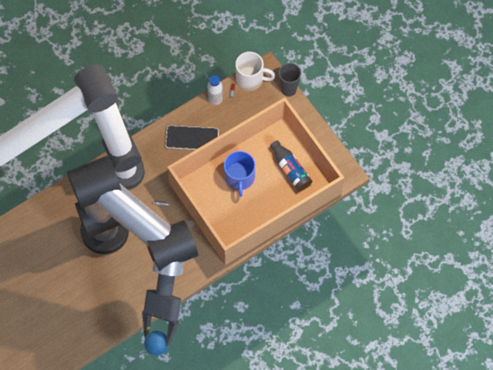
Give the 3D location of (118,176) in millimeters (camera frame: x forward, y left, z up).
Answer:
(4232, 369, 25)

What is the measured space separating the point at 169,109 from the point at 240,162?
3.226 feet

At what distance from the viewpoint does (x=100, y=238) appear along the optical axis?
4144 mm

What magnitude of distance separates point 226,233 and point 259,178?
19.5cm

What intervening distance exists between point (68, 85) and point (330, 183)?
57.12 inches

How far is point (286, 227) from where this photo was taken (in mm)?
4212

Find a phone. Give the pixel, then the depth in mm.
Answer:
(189, 137), 4314 mm

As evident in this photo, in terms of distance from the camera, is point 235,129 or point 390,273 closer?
point 235,129

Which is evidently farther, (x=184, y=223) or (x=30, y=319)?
(x=30, y=319)

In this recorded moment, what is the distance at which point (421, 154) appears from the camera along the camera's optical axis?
16.888 feet

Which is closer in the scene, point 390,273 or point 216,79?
point 216,79

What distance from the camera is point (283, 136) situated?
432.1 centimetres

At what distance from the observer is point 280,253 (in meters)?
5.00

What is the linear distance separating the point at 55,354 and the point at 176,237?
1.762 feet

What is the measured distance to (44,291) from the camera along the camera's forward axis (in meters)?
4.14

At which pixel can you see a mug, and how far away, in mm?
(250,72), 4402 mm

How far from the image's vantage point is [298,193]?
4.25 metres

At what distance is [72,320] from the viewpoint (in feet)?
13.47

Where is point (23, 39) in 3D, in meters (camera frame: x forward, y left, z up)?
(5.316, 0.805, 0.524)
